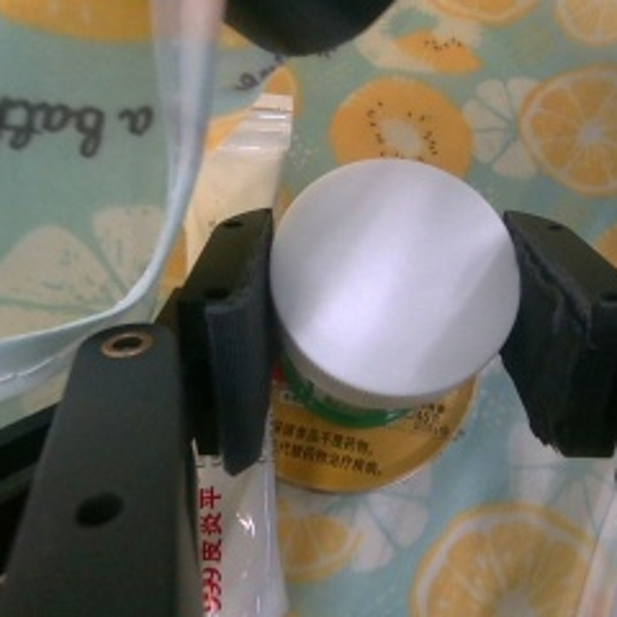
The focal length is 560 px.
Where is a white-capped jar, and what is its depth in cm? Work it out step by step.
Location: (392, 273)
Edge pixels: (271, 281), (518, 281)
Apparent size = 518 - 271 = 247 px
True size ≈ 3.7 cm
Distance from the camera = focal length * true size / apparent size = 560 * 3.7 / 247 = 8.4 cm
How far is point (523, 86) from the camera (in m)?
0.197
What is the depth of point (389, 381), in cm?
7.7
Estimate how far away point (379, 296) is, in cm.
8.0
